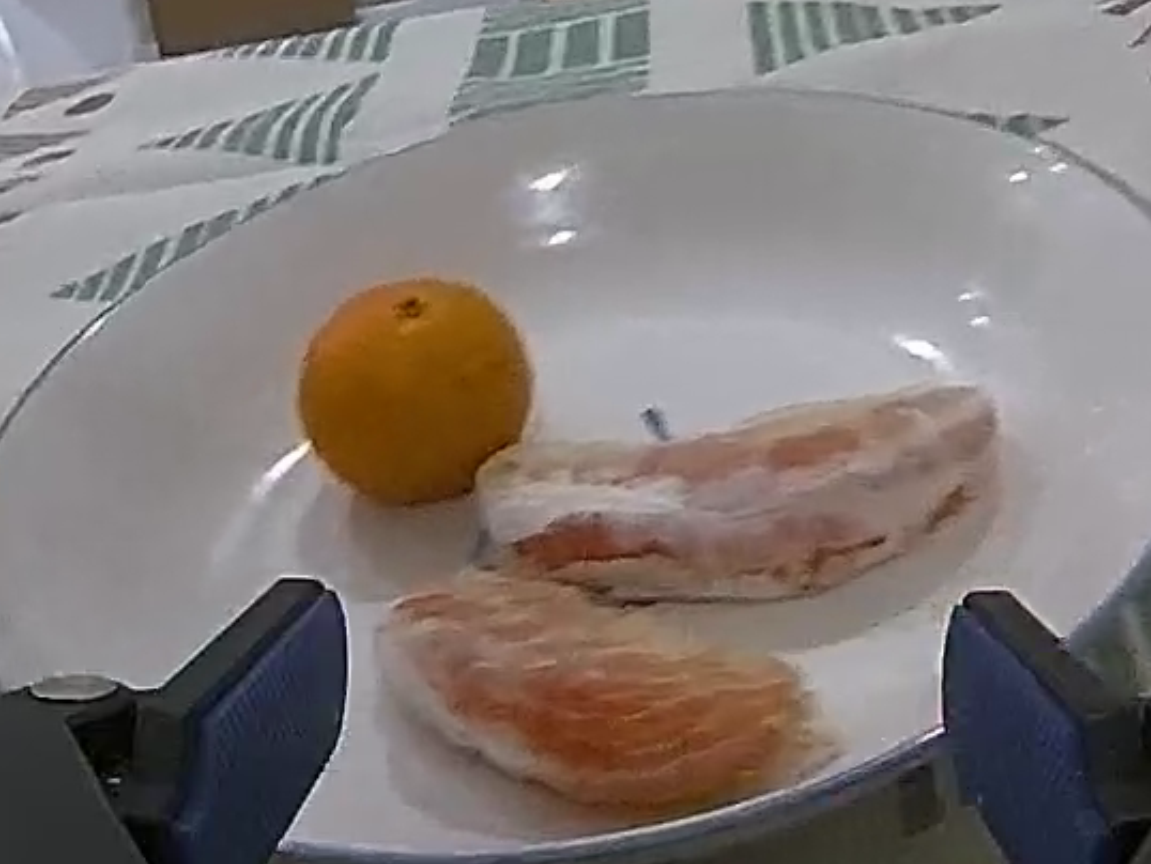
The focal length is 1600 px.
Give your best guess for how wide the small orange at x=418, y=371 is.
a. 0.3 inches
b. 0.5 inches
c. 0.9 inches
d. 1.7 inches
d
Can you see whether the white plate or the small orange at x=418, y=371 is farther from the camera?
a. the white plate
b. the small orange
a
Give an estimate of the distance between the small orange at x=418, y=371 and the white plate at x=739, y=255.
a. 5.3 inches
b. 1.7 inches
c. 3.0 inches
c
